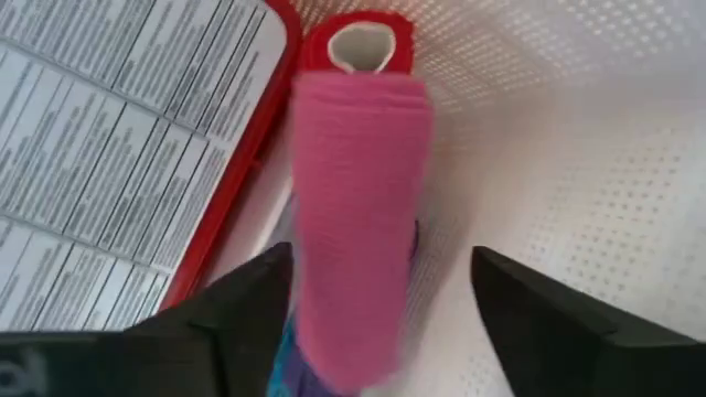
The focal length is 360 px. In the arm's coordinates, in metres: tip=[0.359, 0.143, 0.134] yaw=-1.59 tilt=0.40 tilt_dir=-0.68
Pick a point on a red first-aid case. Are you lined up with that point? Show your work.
Red first-aid case: at (121, 143)
Going straight down, the gripper lands at: (376, 256)
Error right in the image ≈ -0.086 m
Error up in the image ≈ 0.039 m
Image right, in the arm's axes = (cos(yaw), sin(yaw)) = (cos(-1.59), sin(-1.59)) = (-0.019, -1.000)
Image up, in the arm's axes = (-sin(yaw), cos(yaw)) = (1.000, -0.019)
Move = error right · image right + error up · image up = -0.086 · (-0.019, -1.000) + 0.039 · (1.000, -0.019) = (0.041, 0.085) m
Goal = tip + move = (0.359, 0.143) + (0.041, 0.085) = (0.400, 0.228) m
Distance to move = √(0.041² + 0.085²) = 0.094 m
Lined up (within 0.02 m)? 0.094 ≥ 0.02, so no
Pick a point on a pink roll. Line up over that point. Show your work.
Pink roll: at (359, 210)
Going straight down, the gripper lands at: (376, 256)
Error right in the image ≈ -0.007 m
Error up in the image ≈ 0.016 m
Image right, in the arm's axes = (cos(yaw), sin(yaw)) = (cos(-1.59), sin(-1.59)) = (-0.019, -1.000)
Image up, in the arm's axes = (-sin(yaw), cos(yaw)) = (1.000, -0.019)
Move = error right · image right + error up · image up = -0.007 · (-0.019, -1.000) + 0.016 · (1.000, -0.019) = (0.016, 0.007) m
Goal = tip + move = (0.359, 0.143) + (0.016, 0.007) = (0.375, 0.150) m
Distance to move = √(0.016² + 0.007²) = 0.017 m
Already lined up (within 0.02 m)? 0.017 < 0.02, so yes
